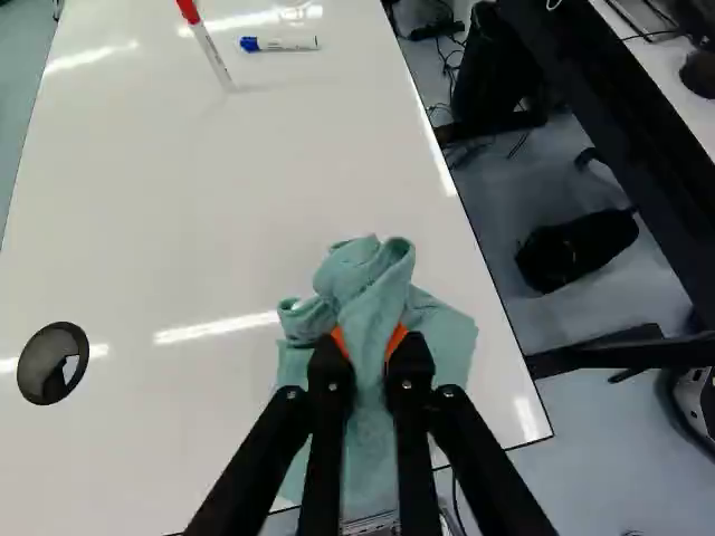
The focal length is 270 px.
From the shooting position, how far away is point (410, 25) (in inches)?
61.73

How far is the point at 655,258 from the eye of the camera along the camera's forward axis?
114.5 centimetres

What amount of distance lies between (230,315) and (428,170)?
30.4 cm

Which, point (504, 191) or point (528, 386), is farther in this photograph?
point (504, 191)

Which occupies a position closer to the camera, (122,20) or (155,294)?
(155,294)

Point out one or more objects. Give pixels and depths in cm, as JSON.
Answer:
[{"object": "green towel", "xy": [374, 290], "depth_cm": 14.5}, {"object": "white worktop", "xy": [202, 257], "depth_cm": 31.9}]

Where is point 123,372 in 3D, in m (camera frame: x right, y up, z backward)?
(-0.263, -0.101, -0.282)

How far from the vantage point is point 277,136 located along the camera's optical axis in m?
0.371

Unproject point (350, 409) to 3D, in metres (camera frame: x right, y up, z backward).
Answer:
(-0.008, -0.063, -0.128)

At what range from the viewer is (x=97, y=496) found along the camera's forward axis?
24.7 centimetres

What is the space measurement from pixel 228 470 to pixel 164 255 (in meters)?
0.317

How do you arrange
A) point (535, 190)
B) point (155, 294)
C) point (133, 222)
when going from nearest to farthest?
1. point (155, 294)
2. point (133, 222)
3. point (535, 190)

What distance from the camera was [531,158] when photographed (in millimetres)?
1302

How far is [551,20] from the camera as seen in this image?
0.568 metres

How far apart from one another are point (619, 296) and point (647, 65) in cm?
100.3

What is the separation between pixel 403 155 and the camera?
1.184 ft

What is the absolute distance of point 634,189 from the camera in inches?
20.35

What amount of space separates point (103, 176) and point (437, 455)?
1.757ft
